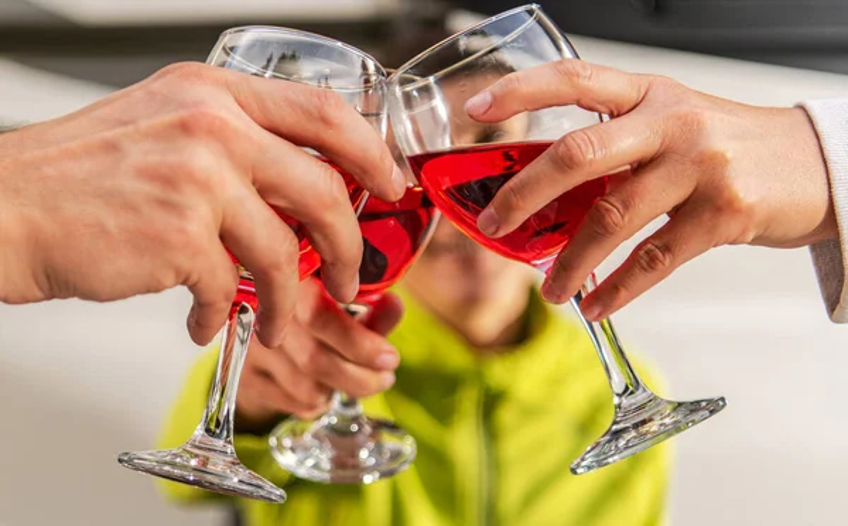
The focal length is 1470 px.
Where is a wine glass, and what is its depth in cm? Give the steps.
Position in the image: (221, 405)
Endpoints: (204, 485), (318, 36)
Size in the image = √((318 − 204)² + (485 − 36)²) = 463 px
Physical size ≈ 18.0 cm
Distance = focal length × physical size / size in the image = 1470 × 18.0 / 463 = 57.1 cm
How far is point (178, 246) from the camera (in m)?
0.531
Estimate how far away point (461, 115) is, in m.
0.578
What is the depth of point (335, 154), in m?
0.549
